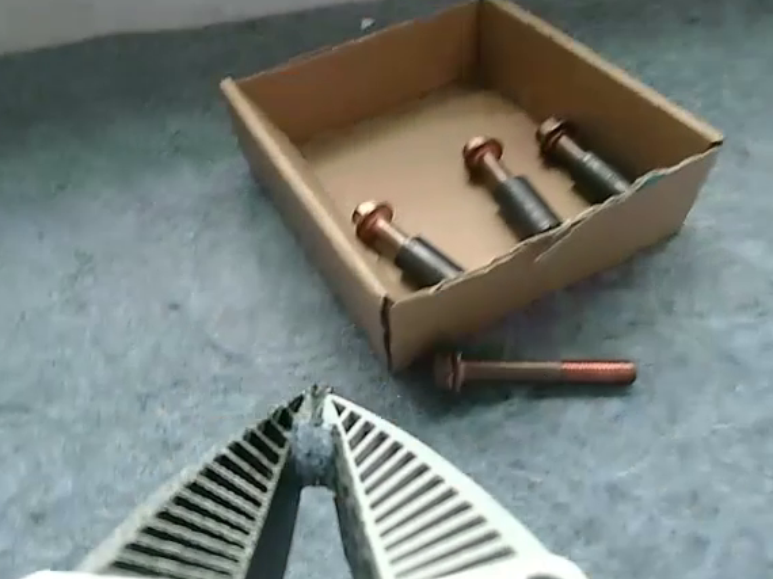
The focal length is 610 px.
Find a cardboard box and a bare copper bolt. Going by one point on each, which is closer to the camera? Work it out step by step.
Cardboard box: pixel (370, 117), depth ≈ 34.1 cm
Bare copper bolt: pixel (454, 372), depth ≈ 22.4 cm
Depths: 22.4 < 34.1
Answer: bare copper bolt
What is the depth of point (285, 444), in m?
0.108
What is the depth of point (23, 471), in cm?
23.3
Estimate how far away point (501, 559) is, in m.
0.079
